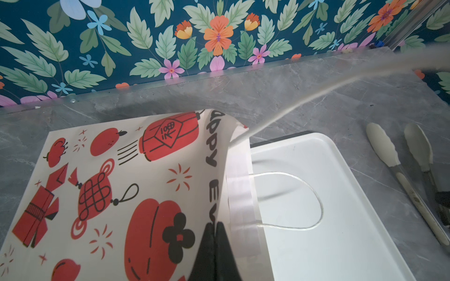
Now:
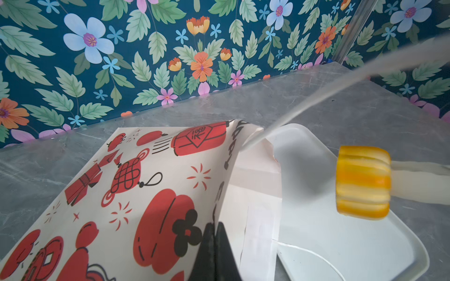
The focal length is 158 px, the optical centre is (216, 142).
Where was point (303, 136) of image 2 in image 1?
[327, 151]
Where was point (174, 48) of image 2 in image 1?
[185, 8]
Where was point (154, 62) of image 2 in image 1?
[156, 25]
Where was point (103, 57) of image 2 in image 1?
[87, 12]
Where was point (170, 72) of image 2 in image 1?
[177, 39]
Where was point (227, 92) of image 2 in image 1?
[245, 73]
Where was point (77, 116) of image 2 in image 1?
[63, 83]
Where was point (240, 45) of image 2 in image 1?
[274, 11]
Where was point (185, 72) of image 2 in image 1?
[196, 41]
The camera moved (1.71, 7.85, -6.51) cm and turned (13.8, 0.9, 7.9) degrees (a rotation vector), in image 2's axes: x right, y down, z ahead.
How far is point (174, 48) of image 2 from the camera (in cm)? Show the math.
Match in image 1: (185, 8)
Lens distortion: small, but non-square pixels can throw off triangulation
Estimated depth ≈ 41.8 cm
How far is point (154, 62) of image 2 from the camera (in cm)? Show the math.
Match in image 1: (156, 25)
Lens distortion: small, but non-square pixels can throw off triangulation
Estimated depth ≈ 42.1 cm
